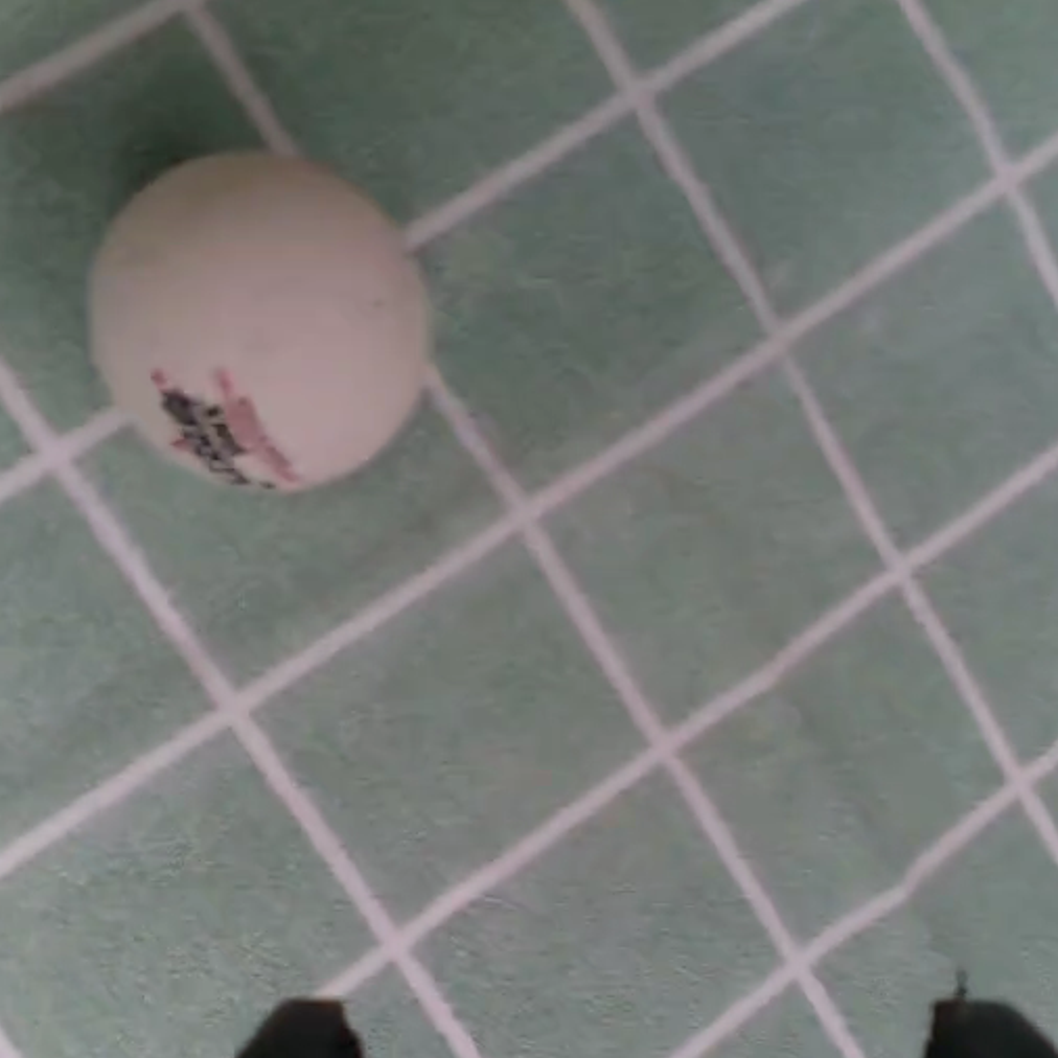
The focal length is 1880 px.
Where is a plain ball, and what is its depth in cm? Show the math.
Location: (262, 337)
Edges: (90, 323), (427, 323)
Size in the image = 427 - 90 = 337 px
Physical size ≈ 3.8 cm
Distance from the camera = focal length * physical size / size in the image = 1880 * 3.8 / 337 = 21.2 cm
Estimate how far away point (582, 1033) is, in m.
0.267
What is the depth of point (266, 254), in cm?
21.3
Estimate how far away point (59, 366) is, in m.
0.240
